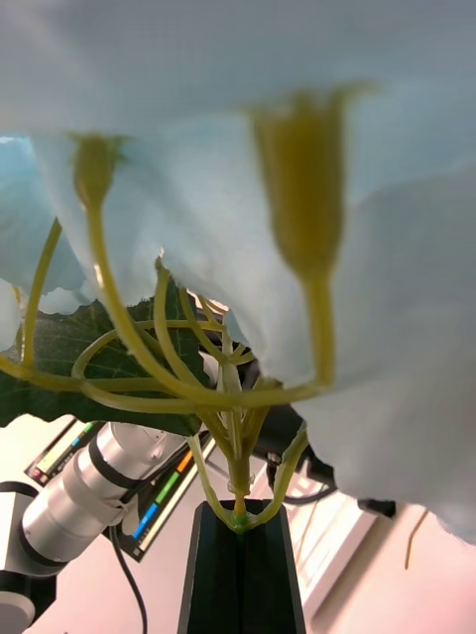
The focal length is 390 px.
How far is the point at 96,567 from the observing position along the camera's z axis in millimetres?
2211

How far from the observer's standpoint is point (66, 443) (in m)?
1.768

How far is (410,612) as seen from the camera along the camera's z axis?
405 millimetres

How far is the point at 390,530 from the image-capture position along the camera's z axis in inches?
20.07

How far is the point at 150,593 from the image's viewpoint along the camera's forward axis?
2239 mm

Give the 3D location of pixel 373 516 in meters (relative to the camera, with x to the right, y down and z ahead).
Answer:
(0.189, 0.267, 0.520)

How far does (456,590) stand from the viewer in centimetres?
37.5

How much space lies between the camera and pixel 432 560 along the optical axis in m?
0.421

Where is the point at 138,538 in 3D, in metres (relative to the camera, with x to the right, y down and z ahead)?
(-0.418, 0.976, 1.711)

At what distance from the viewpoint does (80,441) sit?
178.5cm

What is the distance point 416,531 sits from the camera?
466 millimetres

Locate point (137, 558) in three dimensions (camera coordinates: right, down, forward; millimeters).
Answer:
(-415, 1044, 1678)
